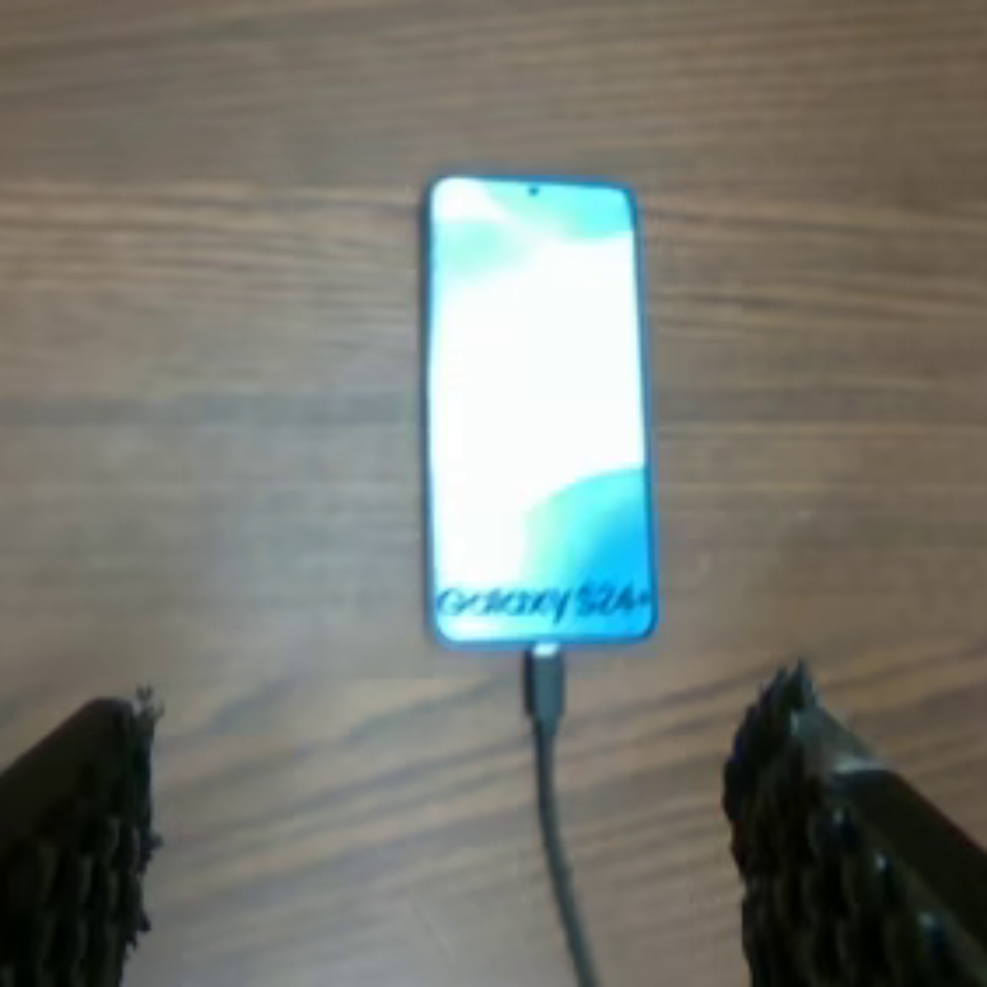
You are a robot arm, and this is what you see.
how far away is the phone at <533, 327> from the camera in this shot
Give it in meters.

0.388 m

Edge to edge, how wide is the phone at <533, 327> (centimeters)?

7.7 cm

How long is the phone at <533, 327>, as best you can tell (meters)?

0.156 m

